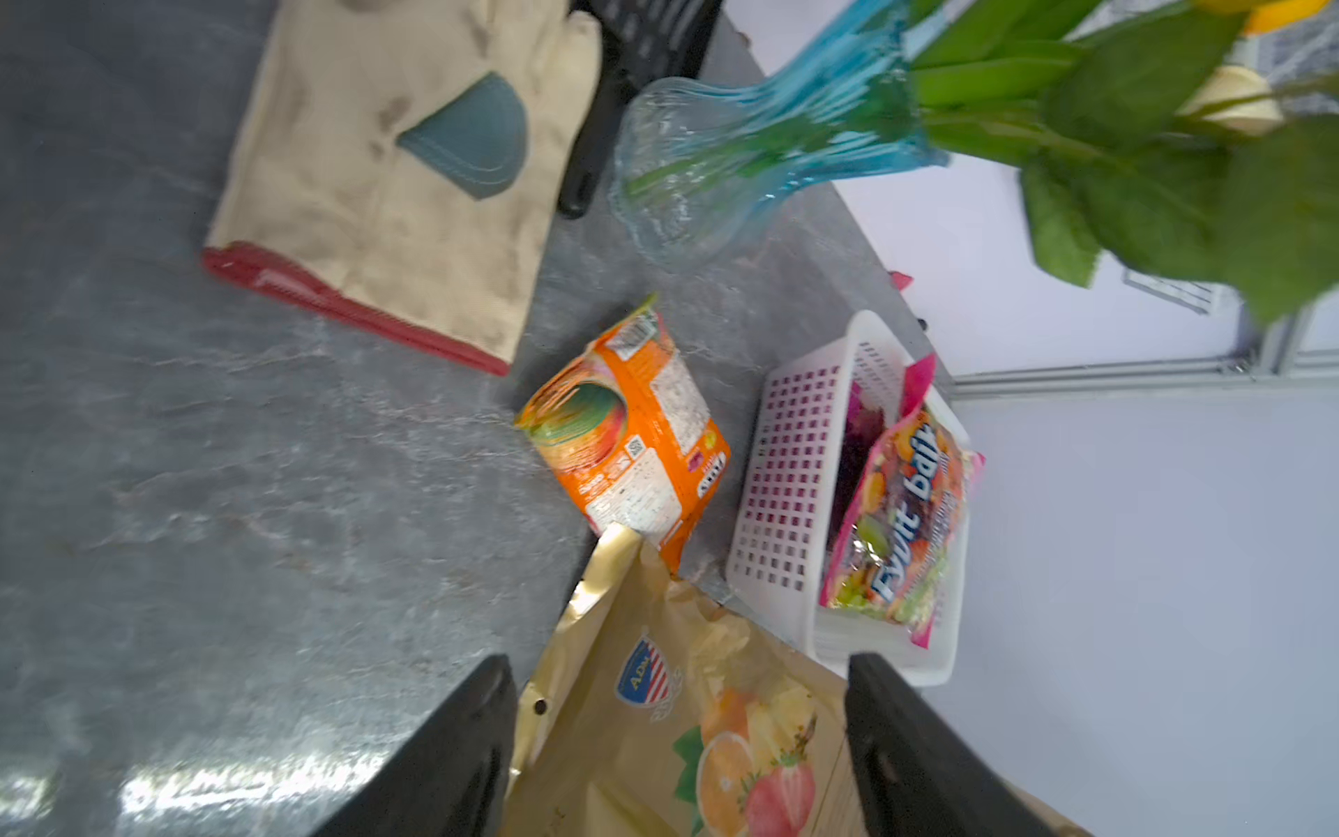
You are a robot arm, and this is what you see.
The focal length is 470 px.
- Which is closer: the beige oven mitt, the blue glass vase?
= beige oven mitt
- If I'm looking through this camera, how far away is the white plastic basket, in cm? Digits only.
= 35.9
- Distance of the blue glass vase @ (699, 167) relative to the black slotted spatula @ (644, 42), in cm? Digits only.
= 13.8
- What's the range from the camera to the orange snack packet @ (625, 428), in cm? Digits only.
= 30.3
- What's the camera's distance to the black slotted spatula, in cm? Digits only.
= 34.0
